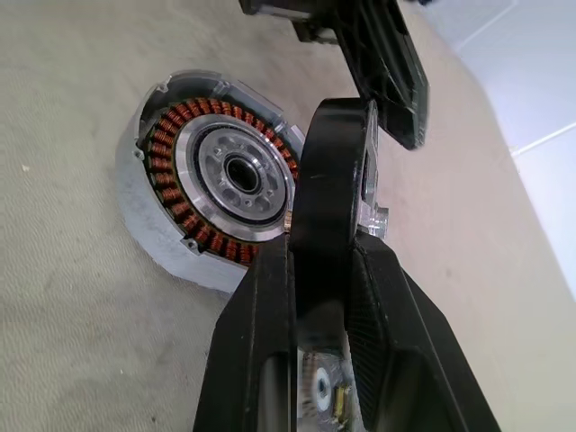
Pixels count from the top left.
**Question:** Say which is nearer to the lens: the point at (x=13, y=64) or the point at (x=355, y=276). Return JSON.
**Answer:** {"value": "point at (x=355, y=276)"}

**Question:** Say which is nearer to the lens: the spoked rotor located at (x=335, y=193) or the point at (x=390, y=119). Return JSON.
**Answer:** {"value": "spoked rotor located at (x=335, y=193)"}

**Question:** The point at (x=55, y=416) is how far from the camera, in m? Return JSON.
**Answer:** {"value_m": 0.107}

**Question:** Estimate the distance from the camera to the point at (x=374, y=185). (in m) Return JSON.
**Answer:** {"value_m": 0.129}

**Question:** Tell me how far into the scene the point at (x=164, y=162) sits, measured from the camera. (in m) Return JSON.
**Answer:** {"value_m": 0.129}

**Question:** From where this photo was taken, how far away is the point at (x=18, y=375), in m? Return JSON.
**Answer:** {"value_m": 0.105}

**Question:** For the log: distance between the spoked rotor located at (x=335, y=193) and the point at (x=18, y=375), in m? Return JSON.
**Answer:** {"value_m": 0.109}

